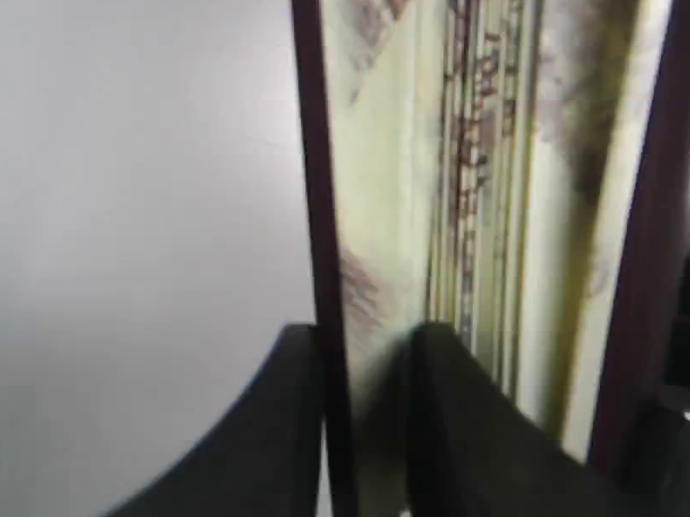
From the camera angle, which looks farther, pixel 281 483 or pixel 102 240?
pixel 102 240

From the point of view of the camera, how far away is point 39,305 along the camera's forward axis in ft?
0.76

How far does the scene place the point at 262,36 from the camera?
30.2cm

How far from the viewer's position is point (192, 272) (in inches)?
11.25

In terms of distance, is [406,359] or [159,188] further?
[159,188]

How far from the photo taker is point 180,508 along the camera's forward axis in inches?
2.74

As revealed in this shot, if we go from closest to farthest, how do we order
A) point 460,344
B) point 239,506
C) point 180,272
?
point 239,506, point 460,344, point 180,272

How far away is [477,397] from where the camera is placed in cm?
9.4

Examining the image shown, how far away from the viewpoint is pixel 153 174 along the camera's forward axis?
0.26 metres

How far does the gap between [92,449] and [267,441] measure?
193 millimetres

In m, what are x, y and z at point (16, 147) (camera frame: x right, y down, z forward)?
(-0.093, -0.032, 0.218)

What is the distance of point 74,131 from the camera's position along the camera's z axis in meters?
0.23

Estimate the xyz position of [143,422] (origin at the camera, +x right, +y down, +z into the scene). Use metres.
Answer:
(-0.070, 0.057, 0.275)

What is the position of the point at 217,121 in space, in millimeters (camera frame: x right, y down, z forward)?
(-48, -51, 286)

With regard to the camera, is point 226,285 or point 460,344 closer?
point 460,344

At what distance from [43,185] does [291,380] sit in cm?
15.8

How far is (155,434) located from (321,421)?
19.0cm

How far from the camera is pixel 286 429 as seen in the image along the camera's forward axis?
8.6 centimetres

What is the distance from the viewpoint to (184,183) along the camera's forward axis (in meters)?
0.28

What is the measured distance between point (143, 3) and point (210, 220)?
0.08 m

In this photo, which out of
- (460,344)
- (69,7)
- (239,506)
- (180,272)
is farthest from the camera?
(180,272)

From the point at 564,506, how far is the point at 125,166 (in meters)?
0.21
